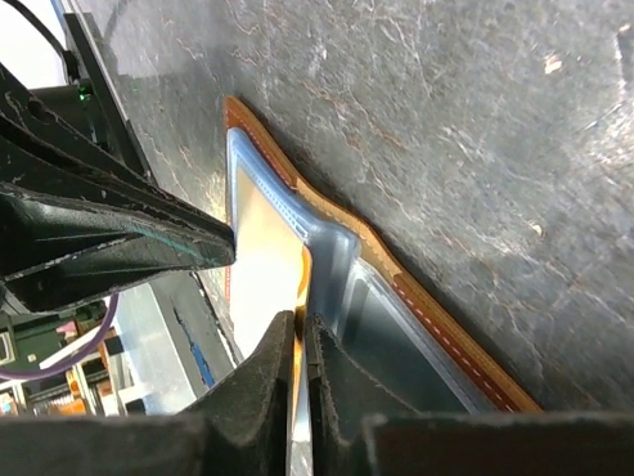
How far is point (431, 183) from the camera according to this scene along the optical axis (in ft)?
0.350

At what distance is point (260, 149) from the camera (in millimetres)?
163

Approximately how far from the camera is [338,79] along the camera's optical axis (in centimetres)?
12.6

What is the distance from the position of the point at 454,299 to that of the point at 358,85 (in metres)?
0.054

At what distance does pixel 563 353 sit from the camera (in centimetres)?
8.8

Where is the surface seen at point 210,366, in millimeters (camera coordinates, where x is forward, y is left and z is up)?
(310, 67, -80)

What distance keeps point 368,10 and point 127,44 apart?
0.231 meters

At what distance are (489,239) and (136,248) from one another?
0.131m

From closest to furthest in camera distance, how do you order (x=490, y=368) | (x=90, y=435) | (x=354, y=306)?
(x=90, y=435), (x=490, y=368), (x=354, y=306)

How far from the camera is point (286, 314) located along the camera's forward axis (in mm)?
140

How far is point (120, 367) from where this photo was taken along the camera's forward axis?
78.0 cm

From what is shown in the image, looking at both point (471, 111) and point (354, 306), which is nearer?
point (471, 111)

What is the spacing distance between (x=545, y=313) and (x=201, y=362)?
0.888 feet

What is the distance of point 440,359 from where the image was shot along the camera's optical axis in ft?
0.360

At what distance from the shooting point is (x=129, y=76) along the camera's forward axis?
31.3 centimetres

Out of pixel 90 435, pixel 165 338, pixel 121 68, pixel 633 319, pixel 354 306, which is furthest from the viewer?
pixel 165 338

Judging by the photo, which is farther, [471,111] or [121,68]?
[121,68]

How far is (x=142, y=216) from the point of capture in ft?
0.558

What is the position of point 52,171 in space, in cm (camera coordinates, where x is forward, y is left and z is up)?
(15.6, 8.3, 2.1)

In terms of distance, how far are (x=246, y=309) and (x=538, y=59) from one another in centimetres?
15.1

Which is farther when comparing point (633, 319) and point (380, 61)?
point (380, 61)

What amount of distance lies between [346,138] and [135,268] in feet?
0.346

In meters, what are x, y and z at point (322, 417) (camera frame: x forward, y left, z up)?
(0.074, -0.001, -0.027)
